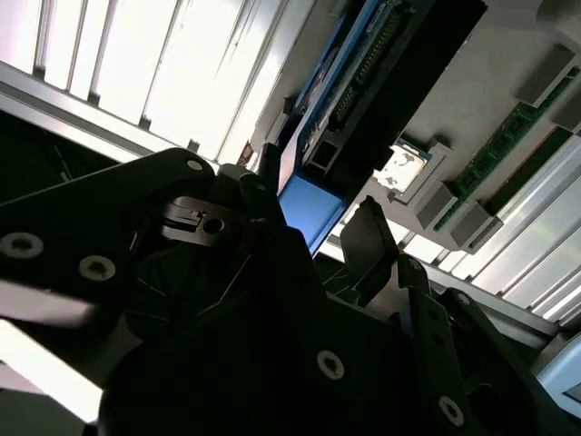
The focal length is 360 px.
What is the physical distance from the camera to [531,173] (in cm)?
26.3

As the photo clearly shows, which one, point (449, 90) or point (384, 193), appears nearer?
point (449, 90)

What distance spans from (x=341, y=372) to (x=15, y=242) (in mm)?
62

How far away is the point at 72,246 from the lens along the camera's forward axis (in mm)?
66

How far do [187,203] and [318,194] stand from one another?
4.4 centimetres

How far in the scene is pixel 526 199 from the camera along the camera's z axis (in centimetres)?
29.5

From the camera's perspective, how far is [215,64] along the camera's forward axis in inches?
9.75

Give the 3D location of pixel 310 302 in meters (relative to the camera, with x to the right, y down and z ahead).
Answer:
(0.004, 0.018, 0.076)

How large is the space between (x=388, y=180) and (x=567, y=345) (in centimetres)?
25.8

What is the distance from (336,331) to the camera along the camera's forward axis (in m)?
0.072

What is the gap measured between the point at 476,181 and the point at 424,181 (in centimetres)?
3.5

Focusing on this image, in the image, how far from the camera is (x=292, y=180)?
0.119 metres

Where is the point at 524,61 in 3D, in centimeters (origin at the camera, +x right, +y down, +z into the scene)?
(15.5, -10.2, 23.5)

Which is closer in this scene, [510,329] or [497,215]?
[497,215]

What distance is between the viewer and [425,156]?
25.9 centimetres

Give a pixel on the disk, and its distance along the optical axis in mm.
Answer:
(309, 209), 124 mm

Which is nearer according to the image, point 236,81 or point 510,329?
point 236,81

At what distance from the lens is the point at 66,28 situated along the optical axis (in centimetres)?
23.8
